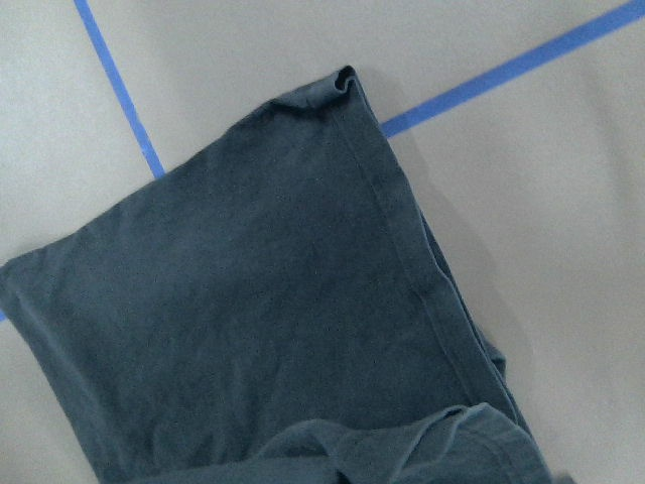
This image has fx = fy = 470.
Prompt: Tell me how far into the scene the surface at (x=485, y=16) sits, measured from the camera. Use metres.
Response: roughly 0.251 metres

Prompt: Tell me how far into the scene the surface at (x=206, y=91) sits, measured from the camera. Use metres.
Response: roughly 0.310 metres

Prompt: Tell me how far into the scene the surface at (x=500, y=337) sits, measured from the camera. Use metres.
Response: roughly 0.279 metres

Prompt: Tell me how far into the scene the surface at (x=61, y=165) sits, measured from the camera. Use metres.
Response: roughly 0.360 metres

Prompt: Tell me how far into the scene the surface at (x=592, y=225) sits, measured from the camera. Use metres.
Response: roughly 0.253 metres

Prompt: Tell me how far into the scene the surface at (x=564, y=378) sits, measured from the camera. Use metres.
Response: roughly 0.272 metres

